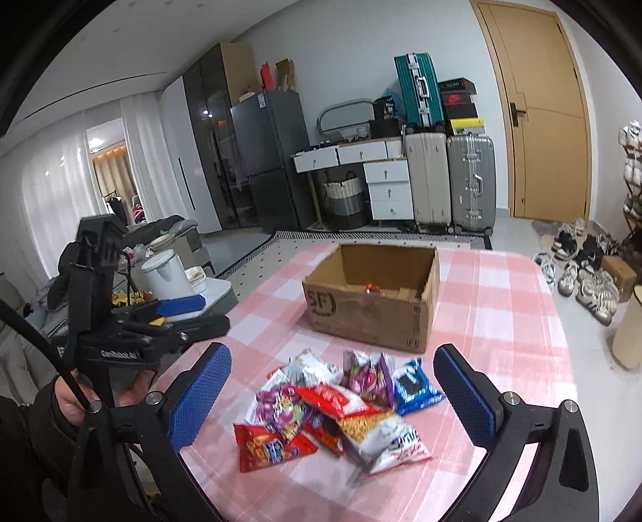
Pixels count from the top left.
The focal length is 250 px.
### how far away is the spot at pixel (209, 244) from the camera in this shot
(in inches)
120.1 inches

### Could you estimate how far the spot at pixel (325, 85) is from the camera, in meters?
2.105 meters

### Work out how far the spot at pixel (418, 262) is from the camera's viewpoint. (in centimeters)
45.6 centimeters

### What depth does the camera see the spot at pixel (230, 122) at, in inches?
92.0 inches

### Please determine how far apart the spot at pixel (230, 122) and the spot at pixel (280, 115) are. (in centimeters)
74.7 centimeters

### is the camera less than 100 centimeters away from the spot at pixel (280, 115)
no

